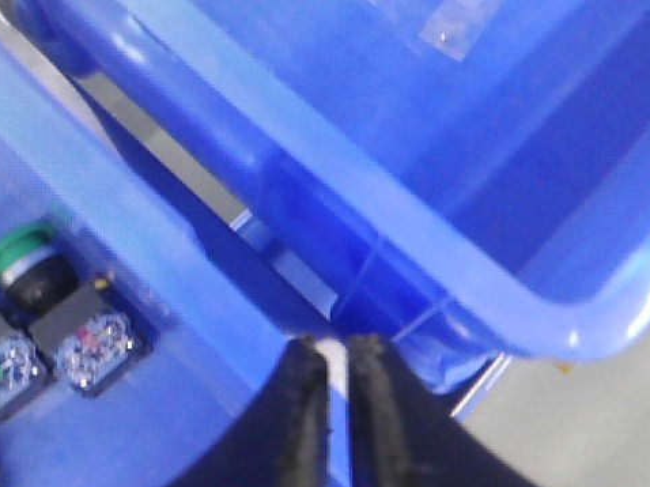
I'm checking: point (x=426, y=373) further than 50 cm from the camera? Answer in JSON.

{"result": false}

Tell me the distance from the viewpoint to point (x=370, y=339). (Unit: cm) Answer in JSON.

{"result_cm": 11.1}

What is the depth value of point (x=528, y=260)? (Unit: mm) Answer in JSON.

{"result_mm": 371}

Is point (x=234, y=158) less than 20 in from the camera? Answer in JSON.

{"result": true}

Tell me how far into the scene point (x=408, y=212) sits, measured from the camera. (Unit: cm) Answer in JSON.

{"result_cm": 18.7}

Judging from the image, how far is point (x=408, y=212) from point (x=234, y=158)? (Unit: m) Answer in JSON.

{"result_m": 0.059}

